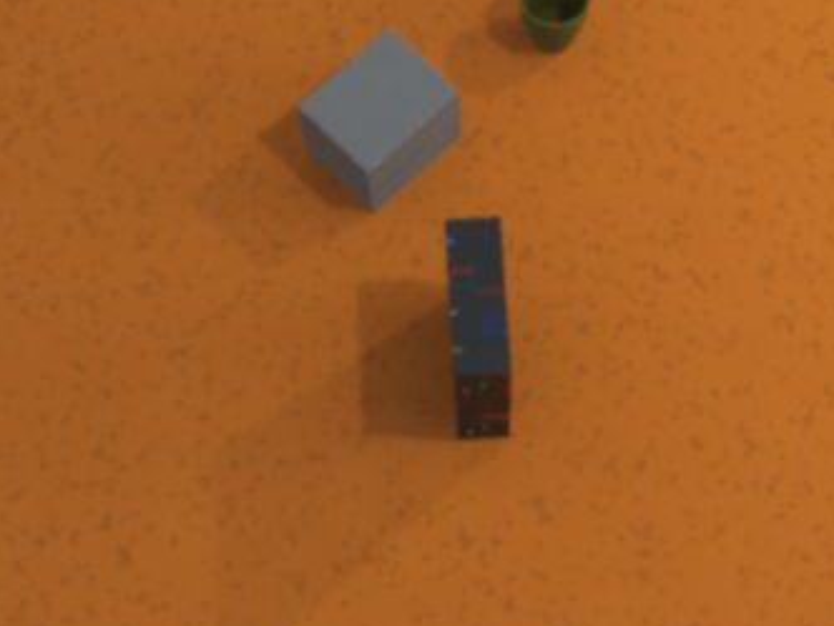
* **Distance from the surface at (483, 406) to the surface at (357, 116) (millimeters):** 197
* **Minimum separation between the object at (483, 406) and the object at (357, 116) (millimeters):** 73
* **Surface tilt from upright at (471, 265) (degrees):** 90
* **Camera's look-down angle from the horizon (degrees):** 70
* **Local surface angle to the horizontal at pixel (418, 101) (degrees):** 1
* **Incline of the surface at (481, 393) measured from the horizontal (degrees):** 90
